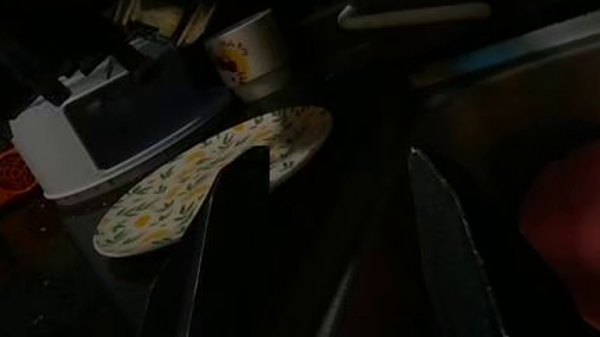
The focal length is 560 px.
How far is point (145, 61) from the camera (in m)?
0.286
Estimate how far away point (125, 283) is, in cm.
29.8
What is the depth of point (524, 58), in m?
0.426
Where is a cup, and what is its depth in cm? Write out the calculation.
Location: (250, 56)
Edge pixels: (220, 75), (283, 44)
Size in pixels = √((283 - 220)² + (75 - 44)²) = 70 px
Real size ≈ 7.4 cm
Distance from the camera = focal length × real size / size in pixels = 560 × 7.4 / 70 = 59.2 cm
